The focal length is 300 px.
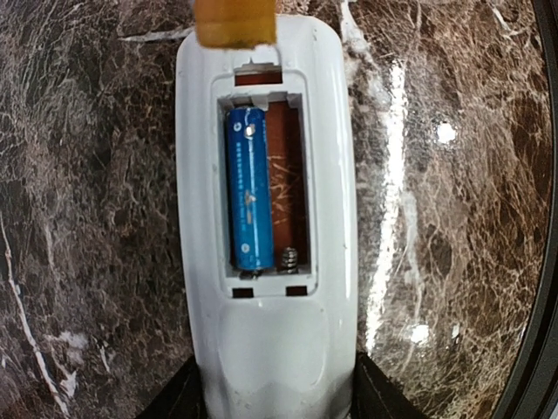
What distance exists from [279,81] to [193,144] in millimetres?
27

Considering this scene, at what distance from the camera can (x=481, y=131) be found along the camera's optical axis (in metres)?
0.09

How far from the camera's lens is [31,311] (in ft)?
0.33

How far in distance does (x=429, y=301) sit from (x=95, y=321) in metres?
0.13

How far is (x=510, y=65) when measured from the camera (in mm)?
85

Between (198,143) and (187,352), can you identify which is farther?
(187,352)

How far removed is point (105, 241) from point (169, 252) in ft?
0.09

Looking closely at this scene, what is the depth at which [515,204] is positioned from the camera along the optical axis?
0.288 ft

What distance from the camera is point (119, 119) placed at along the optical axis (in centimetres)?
9.4

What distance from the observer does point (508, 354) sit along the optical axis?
0.297 feet

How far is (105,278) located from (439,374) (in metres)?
0.13

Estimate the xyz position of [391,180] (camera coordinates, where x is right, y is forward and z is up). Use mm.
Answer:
(38, 91, 10)

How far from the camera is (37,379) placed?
10.4 cm

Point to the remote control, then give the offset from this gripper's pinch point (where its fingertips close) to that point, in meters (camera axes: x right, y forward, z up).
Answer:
(266, 218), offset (-0.004, -0.017, 0.052)

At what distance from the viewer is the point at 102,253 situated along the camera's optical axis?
0.319ft

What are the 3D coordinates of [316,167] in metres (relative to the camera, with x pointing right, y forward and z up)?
(0.011, 0.073, 0.011)

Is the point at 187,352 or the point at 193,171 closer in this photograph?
the point at 193,171

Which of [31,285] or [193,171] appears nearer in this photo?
[193,171]
